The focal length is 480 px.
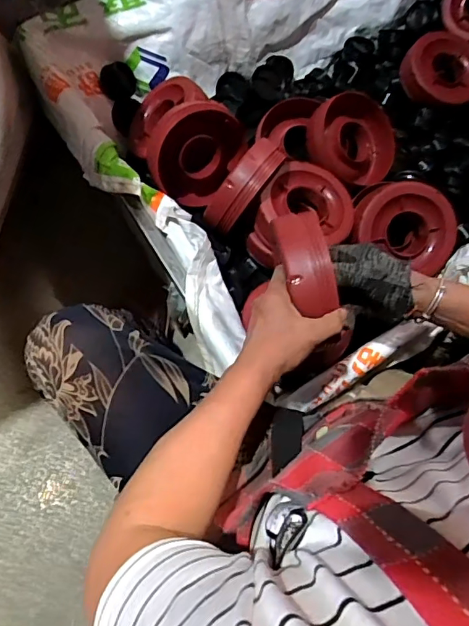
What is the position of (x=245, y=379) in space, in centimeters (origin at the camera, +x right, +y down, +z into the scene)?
(1.0, 6.1, 45.2)

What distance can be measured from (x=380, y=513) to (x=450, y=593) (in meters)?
0.056

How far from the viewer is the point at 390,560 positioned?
0.629 feet

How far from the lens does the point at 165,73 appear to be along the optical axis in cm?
97.1

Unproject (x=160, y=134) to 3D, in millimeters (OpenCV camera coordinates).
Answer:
(-118, -283, 746)

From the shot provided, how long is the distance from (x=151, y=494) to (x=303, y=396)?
0.324 metres

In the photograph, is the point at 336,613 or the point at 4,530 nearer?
the point at 336,613

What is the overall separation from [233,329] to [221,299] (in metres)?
0.050

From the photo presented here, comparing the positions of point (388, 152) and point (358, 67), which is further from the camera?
point (358, 67)

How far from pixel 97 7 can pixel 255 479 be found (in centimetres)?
91.2

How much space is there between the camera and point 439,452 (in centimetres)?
31.7

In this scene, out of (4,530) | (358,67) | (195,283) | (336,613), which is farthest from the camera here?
(358,67)

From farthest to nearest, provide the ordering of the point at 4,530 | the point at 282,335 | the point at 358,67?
the point at 358,67, the point at 4,530, the point at 282,335

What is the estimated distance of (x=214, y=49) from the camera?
3.169 ft

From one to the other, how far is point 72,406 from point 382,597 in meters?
0.314

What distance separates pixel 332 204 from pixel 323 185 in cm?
4.8

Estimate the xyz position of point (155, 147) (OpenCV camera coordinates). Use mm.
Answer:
(-129, -271, 771)

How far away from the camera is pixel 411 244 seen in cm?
81.9

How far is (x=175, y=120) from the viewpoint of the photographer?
714 mm

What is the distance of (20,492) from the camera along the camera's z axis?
0.808 metres

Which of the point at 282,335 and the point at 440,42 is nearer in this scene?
the point at 282,335

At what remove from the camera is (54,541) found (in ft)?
2.582

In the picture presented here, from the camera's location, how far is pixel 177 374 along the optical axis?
1.556 feet
